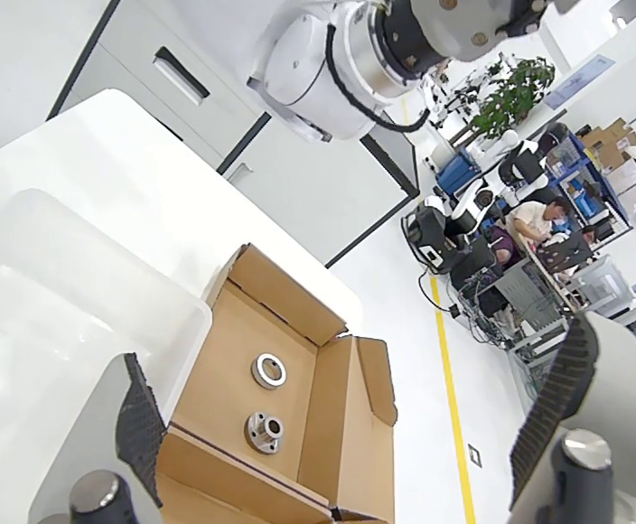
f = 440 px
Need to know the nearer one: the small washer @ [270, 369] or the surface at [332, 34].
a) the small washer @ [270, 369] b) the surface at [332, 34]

b

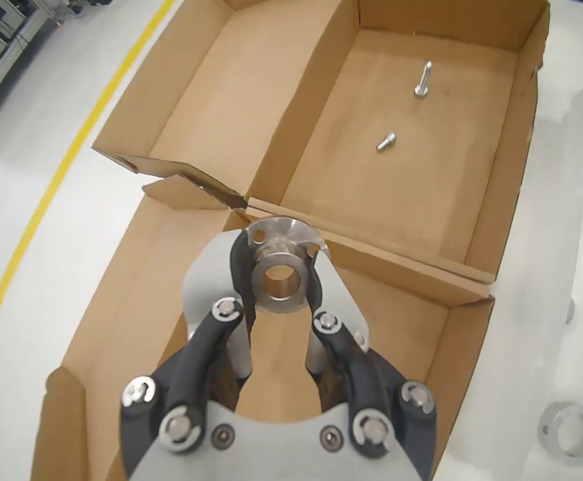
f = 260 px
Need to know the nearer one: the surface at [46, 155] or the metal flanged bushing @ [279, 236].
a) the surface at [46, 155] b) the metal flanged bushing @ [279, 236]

b

